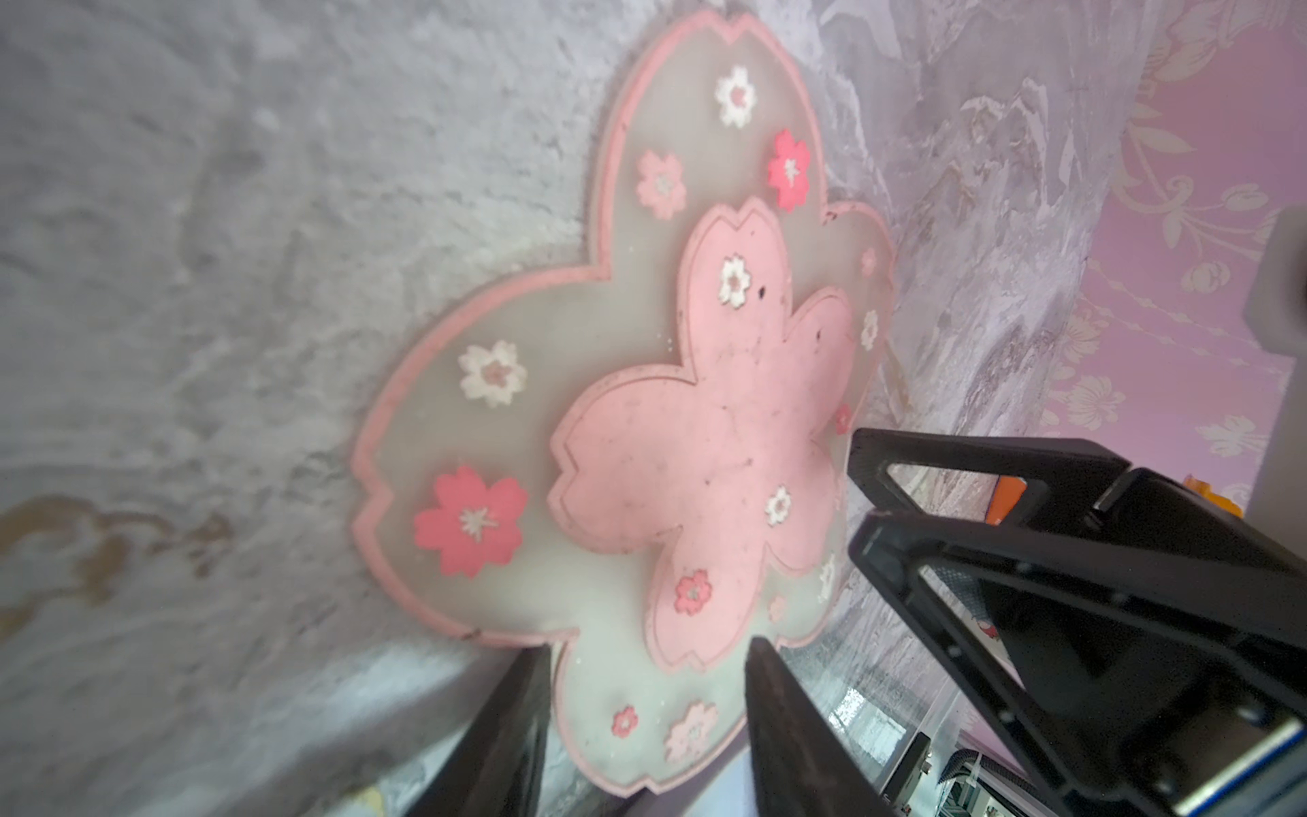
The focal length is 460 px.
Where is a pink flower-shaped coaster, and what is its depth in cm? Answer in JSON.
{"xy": [601, 455], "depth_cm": 8.7}
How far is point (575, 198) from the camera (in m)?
0.073
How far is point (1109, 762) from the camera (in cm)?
9.8
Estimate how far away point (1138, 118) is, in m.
0.357
